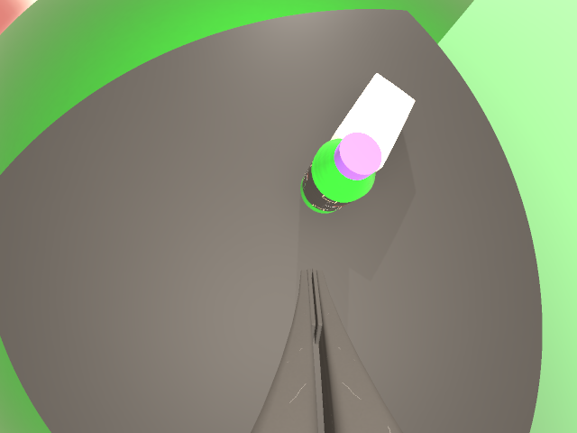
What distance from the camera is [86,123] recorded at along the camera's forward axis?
0.232 m

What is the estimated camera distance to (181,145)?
9.48 inches

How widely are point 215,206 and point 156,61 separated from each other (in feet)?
0.763

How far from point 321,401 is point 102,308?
10.85 inches

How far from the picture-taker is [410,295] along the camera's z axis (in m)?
0.244

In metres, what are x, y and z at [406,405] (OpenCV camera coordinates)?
(0.157, 0.252, 0.225)

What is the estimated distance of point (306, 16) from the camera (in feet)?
0.935

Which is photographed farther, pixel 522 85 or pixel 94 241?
pixel 522 85

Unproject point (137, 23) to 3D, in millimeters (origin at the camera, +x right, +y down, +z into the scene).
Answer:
(-1005, -1287, 1010)

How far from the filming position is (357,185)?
0.164 meters

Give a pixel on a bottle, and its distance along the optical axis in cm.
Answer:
(341, 172), 15.7 cm

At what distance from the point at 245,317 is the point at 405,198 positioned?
0.218 m

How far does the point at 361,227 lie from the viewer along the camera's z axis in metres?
0.248

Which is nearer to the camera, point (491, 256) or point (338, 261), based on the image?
point (338, 261)

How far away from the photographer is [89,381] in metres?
0.188

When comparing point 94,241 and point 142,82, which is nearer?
point 94,241

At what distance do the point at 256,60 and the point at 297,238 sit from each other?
0.228 meters

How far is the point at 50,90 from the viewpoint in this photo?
89.6cm

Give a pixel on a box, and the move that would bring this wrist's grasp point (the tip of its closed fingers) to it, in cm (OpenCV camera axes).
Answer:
[378, 115], offset (8.2, -13.4, 10.9)
